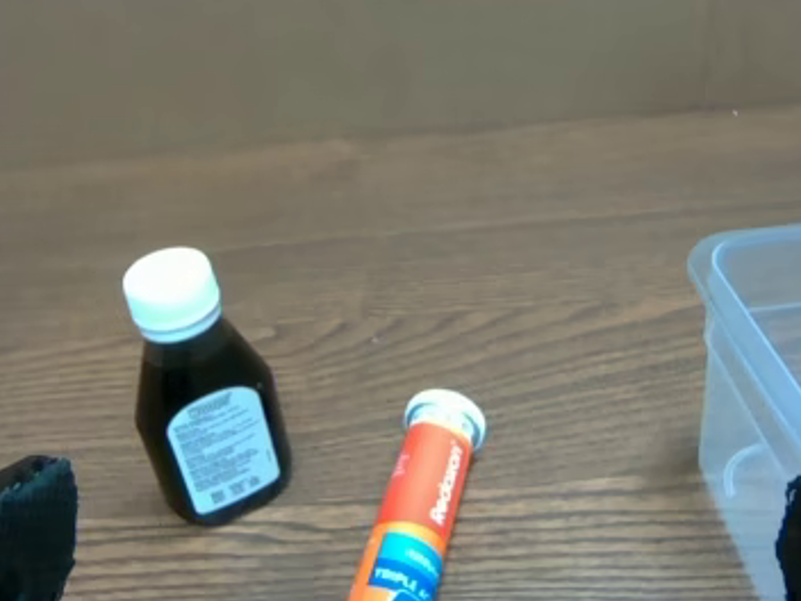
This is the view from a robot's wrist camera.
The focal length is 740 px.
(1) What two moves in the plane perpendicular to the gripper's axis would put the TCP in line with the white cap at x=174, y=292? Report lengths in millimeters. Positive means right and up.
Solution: (-85, -55)
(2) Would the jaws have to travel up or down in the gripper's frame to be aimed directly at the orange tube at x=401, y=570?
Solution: down
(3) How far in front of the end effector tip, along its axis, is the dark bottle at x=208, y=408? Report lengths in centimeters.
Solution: 14.2
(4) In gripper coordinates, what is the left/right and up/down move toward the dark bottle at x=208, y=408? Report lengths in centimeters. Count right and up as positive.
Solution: (-7.8, -10.0)
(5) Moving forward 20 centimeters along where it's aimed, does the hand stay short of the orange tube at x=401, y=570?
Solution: no
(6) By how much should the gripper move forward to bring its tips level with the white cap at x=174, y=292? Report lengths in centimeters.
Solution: 14.7
